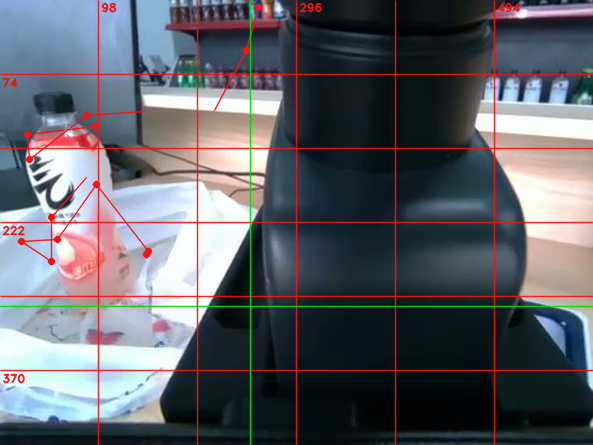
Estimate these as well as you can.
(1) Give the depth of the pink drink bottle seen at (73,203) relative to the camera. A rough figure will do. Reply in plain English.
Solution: Depth: 35 centimeters.
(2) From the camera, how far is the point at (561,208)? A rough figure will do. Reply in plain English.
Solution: The point at (561,208) sits about 48 centimeters away.
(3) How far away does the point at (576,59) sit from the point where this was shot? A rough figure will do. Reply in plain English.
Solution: 156 centimeters or so.
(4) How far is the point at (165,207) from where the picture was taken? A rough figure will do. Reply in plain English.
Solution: It's about 47 centimeters away.
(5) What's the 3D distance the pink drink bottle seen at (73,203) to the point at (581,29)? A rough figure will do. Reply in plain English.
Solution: Just about 193 centimeters.
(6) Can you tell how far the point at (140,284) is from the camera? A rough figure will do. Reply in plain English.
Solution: 42 centimeters, roughly.
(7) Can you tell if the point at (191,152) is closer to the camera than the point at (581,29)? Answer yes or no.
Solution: Yes.
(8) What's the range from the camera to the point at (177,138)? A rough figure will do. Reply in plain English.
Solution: I'd estimate 74 centimeters.
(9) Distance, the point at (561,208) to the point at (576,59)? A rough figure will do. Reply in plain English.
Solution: It comes to 151 centimeters.
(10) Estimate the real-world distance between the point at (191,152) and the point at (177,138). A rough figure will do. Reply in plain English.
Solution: Somewhere around 4 centimeters.
